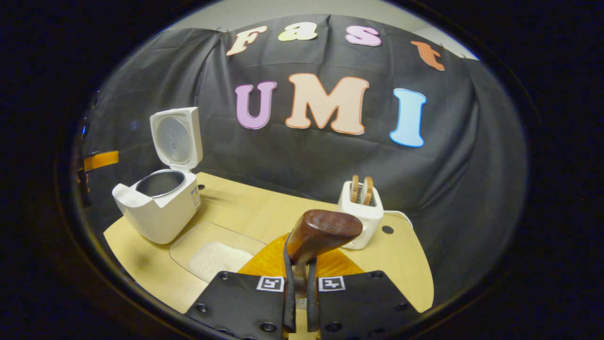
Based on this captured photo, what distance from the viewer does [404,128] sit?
1.739 feet

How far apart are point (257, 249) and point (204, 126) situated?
0.841 m

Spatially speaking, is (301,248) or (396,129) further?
(396,129)

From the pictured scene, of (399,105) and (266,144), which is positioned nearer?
(399,105)

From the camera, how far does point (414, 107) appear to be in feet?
1.571

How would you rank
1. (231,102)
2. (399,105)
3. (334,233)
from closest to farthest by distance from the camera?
(334,233) → (399,105) → (231,102)

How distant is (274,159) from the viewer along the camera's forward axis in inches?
29.64

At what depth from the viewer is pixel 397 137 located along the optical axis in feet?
1.821

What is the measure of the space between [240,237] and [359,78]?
847mm

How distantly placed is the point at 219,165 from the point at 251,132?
1.134 ft

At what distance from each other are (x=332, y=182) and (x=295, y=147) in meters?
0.257

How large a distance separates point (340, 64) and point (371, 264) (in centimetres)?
89.2

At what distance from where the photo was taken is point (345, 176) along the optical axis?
2.234ft

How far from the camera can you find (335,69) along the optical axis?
53.0cm

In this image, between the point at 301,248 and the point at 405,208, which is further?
the point at 405,208

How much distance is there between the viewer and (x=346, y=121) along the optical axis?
1.982ft

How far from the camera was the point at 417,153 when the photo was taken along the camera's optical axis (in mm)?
538

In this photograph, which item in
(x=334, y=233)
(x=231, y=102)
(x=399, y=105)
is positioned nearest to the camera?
(x=334, y=233)

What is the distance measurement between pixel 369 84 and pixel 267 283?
2.478 ft

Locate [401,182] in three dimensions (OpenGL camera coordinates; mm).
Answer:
(463, -43, -597)

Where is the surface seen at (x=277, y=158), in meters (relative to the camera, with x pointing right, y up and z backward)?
(-0.122, 0.088, -0.747)

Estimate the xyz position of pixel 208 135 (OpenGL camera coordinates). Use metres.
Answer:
(-0.586, 0.272, -0.797)

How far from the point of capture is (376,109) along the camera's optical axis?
547mm
